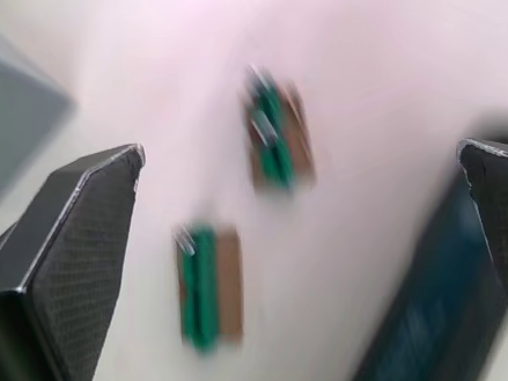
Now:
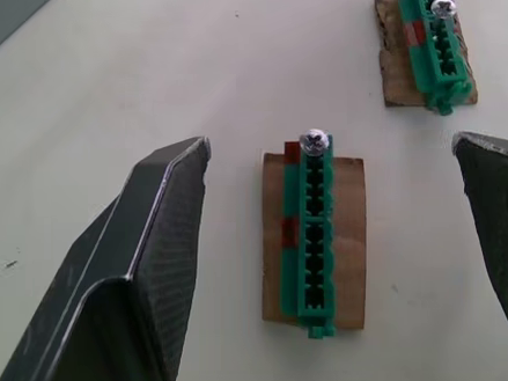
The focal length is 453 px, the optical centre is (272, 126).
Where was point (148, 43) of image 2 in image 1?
hidden
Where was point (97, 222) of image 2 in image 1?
on the gripper
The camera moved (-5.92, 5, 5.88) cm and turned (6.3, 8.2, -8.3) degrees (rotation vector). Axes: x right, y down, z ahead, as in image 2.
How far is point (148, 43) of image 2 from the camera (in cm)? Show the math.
In image 1: hidden, so can't triangulate
Depth by eye ≈ 15.1 cm
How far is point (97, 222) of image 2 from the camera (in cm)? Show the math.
In image 1: it moves with the camera, so can't triangulate
Depth by eye ≈ 6.9 cm
